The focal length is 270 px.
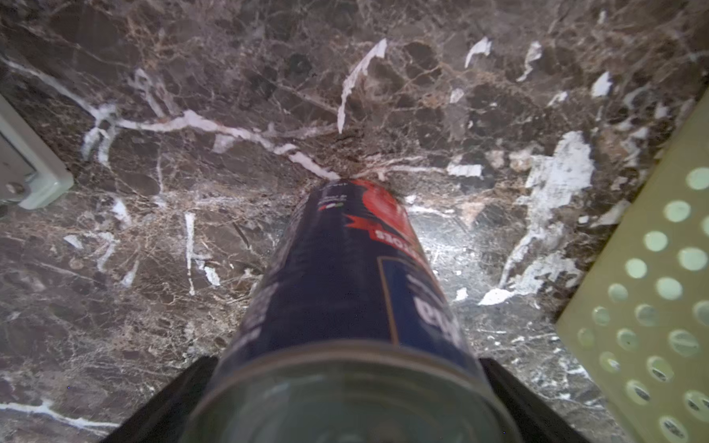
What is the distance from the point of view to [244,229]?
15.4 centimetres

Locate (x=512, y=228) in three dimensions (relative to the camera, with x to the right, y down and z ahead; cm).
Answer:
(9.0, 0.4, 15.6)

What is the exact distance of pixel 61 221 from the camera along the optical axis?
149 mm

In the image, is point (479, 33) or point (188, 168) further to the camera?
point (188, 168)

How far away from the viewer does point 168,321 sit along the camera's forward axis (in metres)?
0.18

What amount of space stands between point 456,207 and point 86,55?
19.4 cm

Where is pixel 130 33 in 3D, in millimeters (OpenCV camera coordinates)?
(-101, -79, 116)

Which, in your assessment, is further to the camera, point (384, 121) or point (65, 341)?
point (65, 341)

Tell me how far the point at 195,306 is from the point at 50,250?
9.0 centimetres

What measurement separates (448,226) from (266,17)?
0.13 m

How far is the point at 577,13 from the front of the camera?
117mm

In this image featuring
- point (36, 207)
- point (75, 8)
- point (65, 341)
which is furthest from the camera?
point (65, 341)

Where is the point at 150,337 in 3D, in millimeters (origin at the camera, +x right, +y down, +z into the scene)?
(-145, 77, 184)

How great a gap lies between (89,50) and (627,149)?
0.865 ft

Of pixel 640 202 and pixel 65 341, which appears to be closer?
pixel 640 202

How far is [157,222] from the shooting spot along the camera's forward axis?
0.495ft

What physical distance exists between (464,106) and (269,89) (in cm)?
9.4

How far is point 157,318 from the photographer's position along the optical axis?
178mm

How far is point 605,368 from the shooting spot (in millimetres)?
146

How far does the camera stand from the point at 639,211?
0.472 ft

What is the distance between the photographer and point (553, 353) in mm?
194

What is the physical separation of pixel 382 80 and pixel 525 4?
6.5cm

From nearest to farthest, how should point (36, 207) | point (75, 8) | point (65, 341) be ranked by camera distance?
point (75, 8) → point (36, 207) → point (65, 341)
